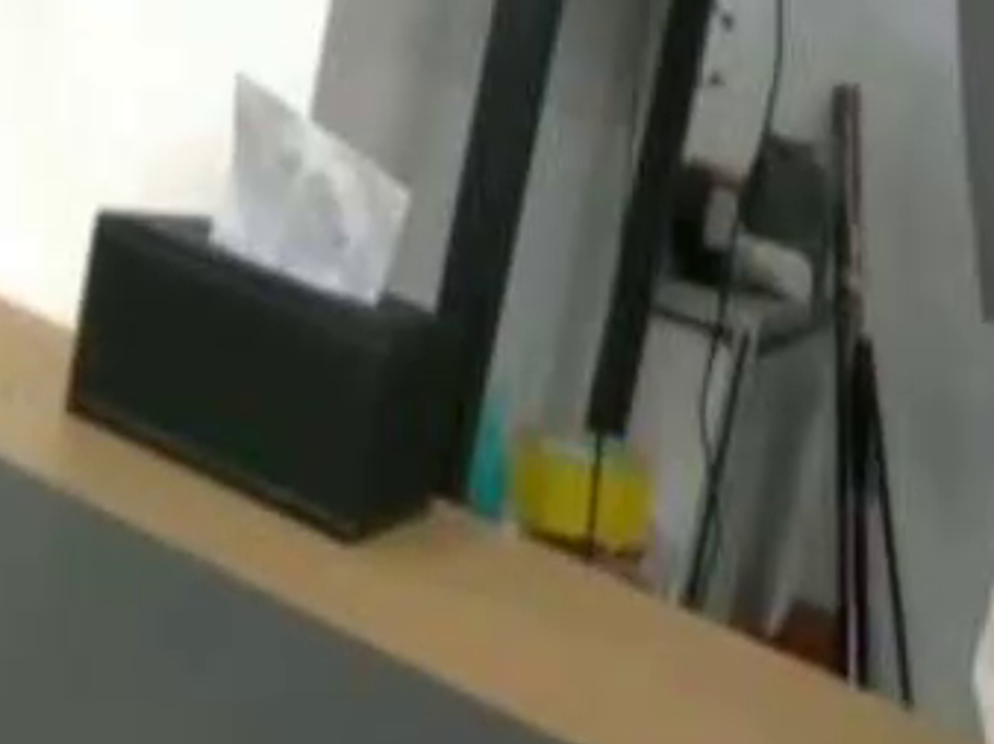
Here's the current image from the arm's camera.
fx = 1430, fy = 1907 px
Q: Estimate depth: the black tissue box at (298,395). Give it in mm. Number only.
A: 806
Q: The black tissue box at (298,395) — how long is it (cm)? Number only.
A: 23.4
